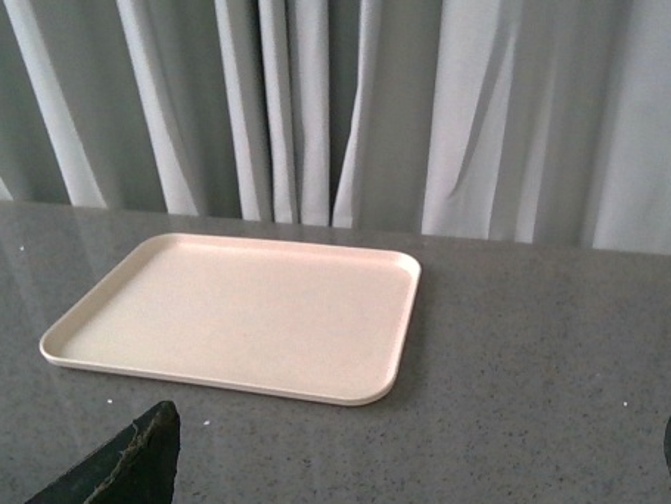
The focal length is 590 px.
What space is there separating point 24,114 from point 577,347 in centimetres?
71.8

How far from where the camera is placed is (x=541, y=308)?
545 mm

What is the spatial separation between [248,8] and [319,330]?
1.102ft

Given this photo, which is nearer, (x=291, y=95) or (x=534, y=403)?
(x=534, y=403)

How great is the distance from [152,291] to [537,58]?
0.437m

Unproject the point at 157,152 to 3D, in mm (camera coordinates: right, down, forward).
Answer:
(-213, -119, 728)

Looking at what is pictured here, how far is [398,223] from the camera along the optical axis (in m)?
0.708

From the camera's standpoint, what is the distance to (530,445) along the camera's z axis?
39.9cm

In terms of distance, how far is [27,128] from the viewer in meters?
0.795

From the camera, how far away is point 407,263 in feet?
2.001

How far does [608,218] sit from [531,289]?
13.1 centimetres

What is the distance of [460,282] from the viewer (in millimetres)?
594

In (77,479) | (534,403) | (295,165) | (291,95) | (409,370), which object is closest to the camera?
(77,479)

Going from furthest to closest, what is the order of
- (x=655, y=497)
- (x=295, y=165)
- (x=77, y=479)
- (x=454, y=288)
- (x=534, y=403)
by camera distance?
(x=295, y=165)
(x=454, y=288)
(x=534, y=403)
(x=655, y=497)
(x=77, y=479)

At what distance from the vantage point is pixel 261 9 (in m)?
0.598

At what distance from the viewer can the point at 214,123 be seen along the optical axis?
72.0cm

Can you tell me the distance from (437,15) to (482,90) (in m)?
0.091

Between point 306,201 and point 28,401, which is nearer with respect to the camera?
point 28,401

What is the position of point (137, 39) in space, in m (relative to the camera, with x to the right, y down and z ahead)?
(-0.207, -0.224, 0.646)

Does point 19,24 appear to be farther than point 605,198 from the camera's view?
Yes

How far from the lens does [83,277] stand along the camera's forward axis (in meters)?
0.634

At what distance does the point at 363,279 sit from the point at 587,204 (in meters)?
0.266

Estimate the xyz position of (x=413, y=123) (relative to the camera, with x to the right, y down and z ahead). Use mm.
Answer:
(86, -141, 650)
